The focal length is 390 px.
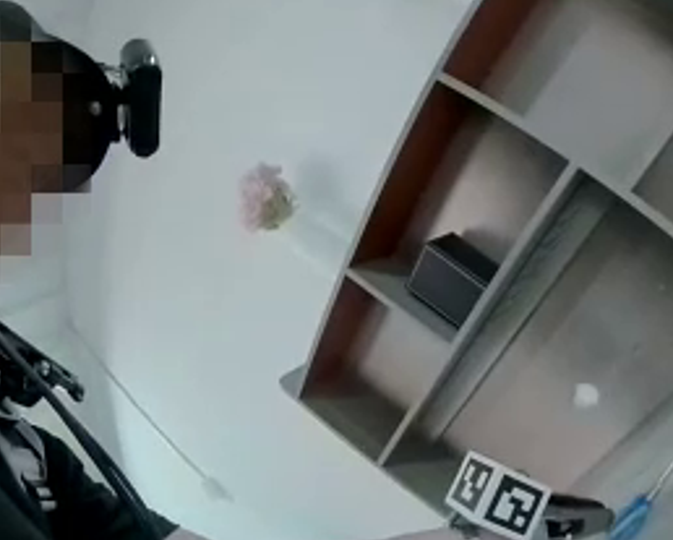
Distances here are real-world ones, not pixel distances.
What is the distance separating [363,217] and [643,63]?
1.395 feet

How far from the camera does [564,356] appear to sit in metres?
0.525

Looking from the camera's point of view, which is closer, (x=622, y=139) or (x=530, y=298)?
(x=622, y=139)

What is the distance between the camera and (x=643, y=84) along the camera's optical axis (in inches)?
15.94

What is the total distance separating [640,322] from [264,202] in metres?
0.627

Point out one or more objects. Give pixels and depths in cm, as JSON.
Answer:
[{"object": "scissors", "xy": [635, 515], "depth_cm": 29.5}]

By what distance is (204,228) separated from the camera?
1091mm

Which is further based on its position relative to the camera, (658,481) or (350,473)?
(350,473)

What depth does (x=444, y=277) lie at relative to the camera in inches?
20.88

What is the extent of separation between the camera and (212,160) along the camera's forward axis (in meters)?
1.013

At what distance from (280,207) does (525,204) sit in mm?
409

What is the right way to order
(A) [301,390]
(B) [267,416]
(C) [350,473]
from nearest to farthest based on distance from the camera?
1. (A) [301,390]
2. (C) [350,473]
3. (B) [267,416]

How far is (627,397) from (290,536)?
131.6 cm

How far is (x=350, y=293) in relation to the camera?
64.8 centimetres

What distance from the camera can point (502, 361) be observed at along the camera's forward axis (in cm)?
59.4

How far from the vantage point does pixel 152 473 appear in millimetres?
2040

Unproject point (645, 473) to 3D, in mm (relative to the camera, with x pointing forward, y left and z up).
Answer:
(349, -386, -253)

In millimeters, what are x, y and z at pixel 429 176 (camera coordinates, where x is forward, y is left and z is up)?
(603, -133, 146)
